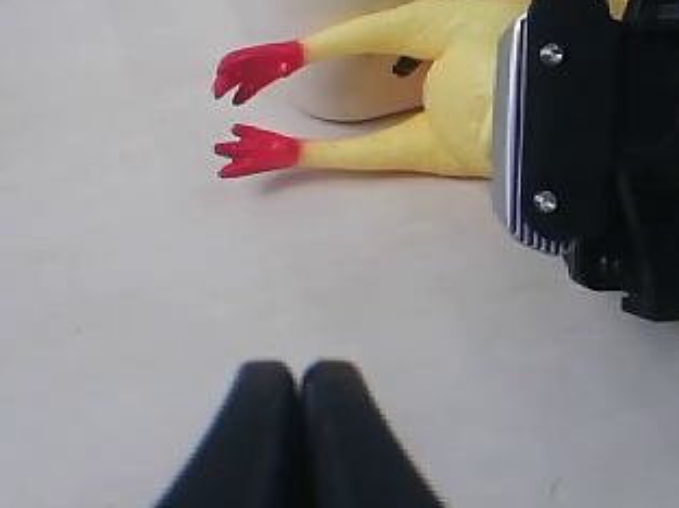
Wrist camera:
Prompt: What's the camera's distance to the point at <554, 318> in millimeters? No need to be exact.
Response: 468 millimetres

Prompt: how far away is the point at <391, 77> from the camera in this shot
Report lengths in millimeters. No need to be exact.
Response: 519 millimetres

Prompt: Checking: how far is the point at <493, 376> from my camera right now in millimeters? No need to be exact.
Response: 450 millimetres

Prompt: Compute the norm of the vector from the point at <443, 176> to the point at <493, 376>. Report lengths in millimeters. No need to be exact.
Response: 115 millimetres

Prompt: How far back from the lens is the point at <376, 202> in millimeters? No need to be exact.
Response: 516 millimetres

Prompt: How much distance separates the camera from the point at <181, 31> in millimeters? No need to be exact.
Response: 616 millimetres

Prompt: How far away does the point at <443, 176> sit from the point where this was shot in millimeters? No need to be exact.
Response: 525 millimetres

